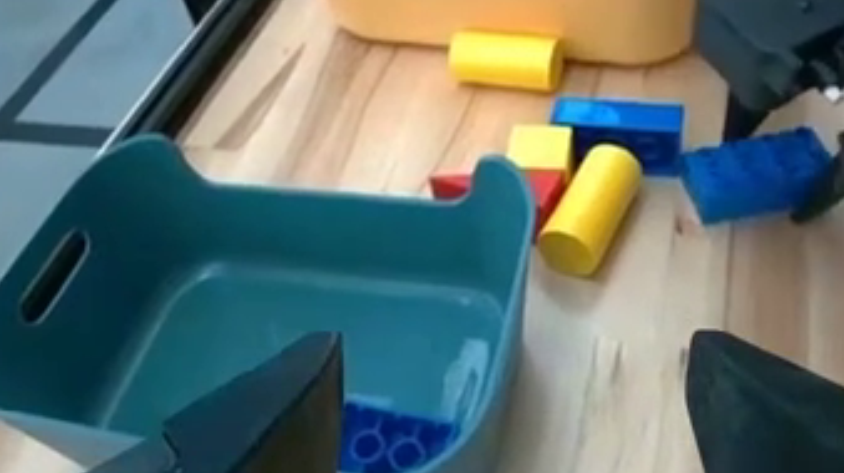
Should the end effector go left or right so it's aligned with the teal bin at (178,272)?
I'm going with left.
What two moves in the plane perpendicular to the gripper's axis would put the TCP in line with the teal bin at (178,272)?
To center the teal bin at (178,272) on the tool axis, the gripper moves 0.147 metres to the left and 0.104 metres down.
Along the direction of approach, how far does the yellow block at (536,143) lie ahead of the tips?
The yellow block at (536,143): 0.295 metres.
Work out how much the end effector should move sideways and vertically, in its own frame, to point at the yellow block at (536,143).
Aligning the claw with the yellow block at (536,143) in the end effector's frame takes 0.033 metres to the right and 0.042 metres down.
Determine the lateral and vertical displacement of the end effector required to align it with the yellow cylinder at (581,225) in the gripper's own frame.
The gripper should go 0.049 metres to the right and 0.068 metres down.
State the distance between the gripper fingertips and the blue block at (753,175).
0.296 metres.
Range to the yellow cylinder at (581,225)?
I'd say 0.366 metres.
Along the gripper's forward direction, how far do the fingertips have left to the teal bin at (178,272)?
0.277 metres along the approach axis.
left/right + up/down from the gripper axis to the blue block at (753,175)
The alignment correction needed for the blue block at (753,175) in gripper coordinates is 0.130 metres to the right and 0.048 metres down.
